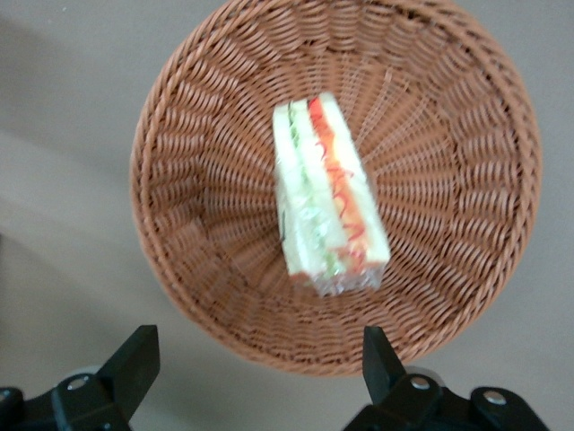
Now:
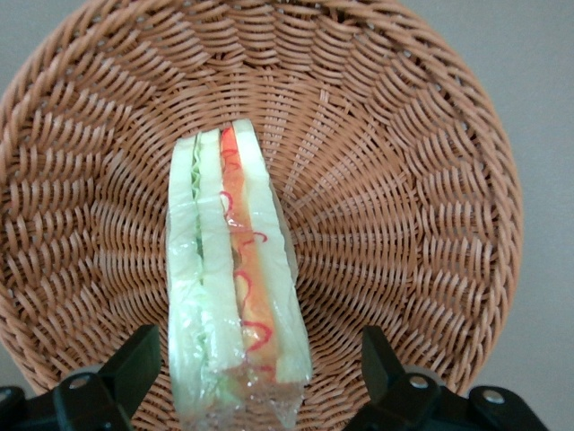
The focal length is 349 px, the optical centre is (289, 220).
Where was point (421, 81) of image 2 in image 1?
[468, 65]
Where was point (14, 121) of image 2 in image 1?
[169, 88]
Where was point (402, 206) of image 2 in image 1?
[444, 166]
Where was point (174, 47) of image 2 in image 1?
[278, 35]
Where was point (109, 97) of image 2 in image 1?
[226, 72]
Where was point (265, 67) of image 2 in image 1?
[343, 52]
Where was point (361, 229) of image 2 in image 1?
[411, 183]
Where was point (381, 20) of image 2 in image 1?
[442, 18]
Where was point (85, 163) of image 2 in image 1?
[201, 123]
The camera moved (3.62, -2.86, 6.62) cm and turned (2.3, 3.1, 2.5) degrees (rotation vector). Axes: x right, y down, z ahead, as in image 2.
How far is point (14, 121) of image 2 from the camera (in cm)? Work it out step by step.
Same point in image 1: (169, 88)
Lens distortion: small
With the camera's turn undone = (169, 88) rotated by (-2.3, -3.1, -2.5) degrees = (144, 107)
Shift in x = 144 - 14 = 130 px
Pixels from centre = 144 - 289 = -145 px
Depth = (focal length * move right - pixels from centre * move ahead) / shift = (349 * 3.62 - (-145) * 6.62) / 130 = (1263.38 - (-959.9)) / 130 = 2223.28 / 130 = 17.1 cm
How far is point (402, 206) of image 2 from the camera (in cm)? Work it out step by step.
Same point in image 1: (444, 166)
Lens distortion: small
With the camera's turn undone = (444, 166) rotated by (-2.3, -3.1, -2.5) degrees = (419, 175)
Shift in y = 175 - 206 = -31 px
Pixels from centre = 175 - 220 = -45 px
Depth = (focal length * move down - pixels from centre * move ahead) / shift = (349 * (-2.86) - (-45) * 6.62) / (-31) = (-998.14 - (-297.9)) / (-31) = -700.24 / (-31) = 22.6 cm
